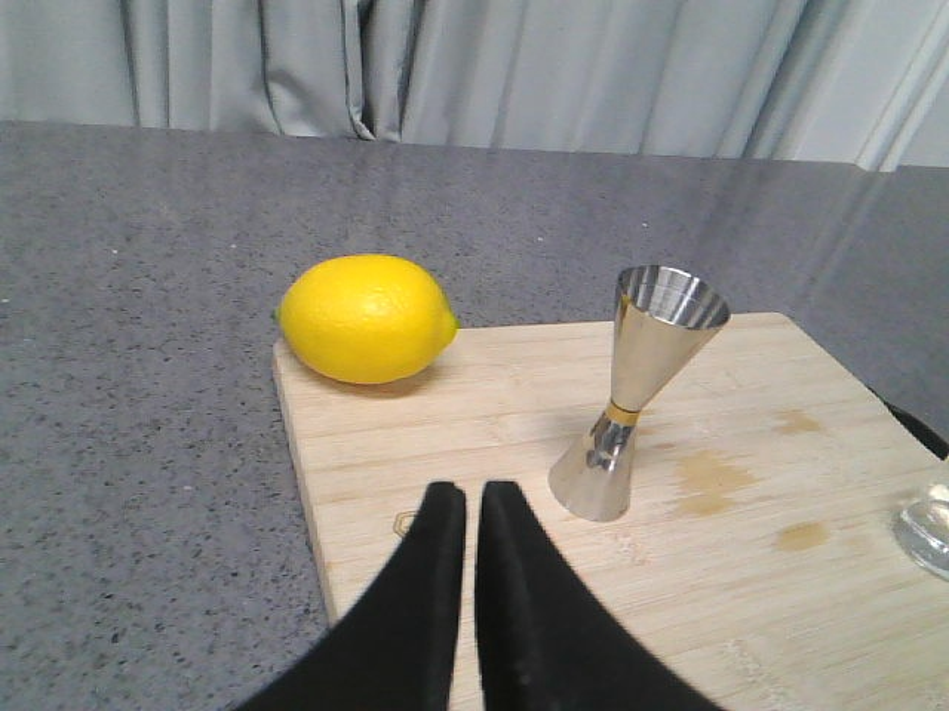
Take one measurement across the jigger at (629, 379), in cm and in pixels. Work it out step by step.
Real span ≈ 12.2 cm
Endpoints: (562, 504), (687, 273)
Span in pixels = √((687 − 562)² + (504 − 273)²) = 263 px
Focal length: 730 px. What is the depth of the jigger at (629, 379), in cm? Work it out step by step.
Depth = focal length × real span ÷ span in pixels = 730 × 12.2 ÷ 263 = 33.9 cm
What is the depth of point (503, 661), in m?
0.08
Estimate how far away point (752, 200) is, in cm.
79.0
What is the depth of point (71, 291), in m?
0.42
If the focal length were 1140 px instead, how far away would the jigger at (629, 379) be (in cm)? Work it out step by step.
Depth = focal length × real span ÷ span in pixels = 1140 × 12.2 ÷ 263 = 52.9 cm
